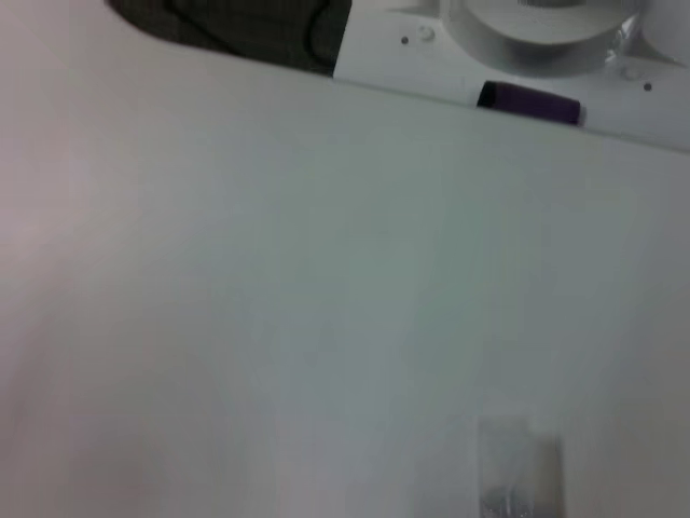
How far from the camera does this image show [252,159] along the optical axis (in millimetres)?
215

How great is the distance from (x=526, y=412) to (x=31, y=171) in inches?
7.11

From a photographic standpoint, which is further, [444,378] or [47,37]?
[47,37]

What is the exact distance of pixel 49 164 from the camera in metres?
0.227

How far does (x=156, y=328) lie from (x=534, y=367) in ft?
0.392

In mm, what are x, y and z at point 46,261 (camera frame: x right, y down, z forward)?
(-98, 0, 224)

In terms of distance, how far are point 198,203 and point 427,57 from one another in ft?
1.704

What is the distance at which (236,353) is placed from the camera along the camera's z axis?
211 millimetres

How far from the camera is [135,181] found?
0.221 metres

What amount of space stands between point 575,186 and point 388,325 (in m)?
0.070

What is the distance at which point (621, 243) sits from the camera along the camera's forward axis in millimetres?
195

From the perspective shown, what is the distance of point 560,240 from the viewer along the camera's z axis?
198 mm

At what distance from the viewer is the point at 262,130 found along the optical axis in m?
0.216

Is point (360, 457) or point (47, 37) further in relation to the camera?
point (47, 37)

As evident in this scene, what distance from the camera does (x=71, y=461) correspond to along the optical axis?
216 millimetres

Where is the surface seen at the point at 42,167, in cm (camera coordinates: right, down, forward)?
(-10.1, -3.2, 22.7)

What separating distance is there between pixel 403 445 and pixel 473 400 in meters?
0.025

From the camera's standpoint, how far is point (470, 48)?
672mm

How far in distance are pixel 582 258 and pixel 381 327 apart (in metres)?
0.064

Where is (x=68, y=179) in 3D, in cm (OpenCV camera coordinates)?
(-9.1, -2.8, 22.5)

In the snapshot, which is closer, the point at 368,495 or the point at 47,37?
the point at 368,495
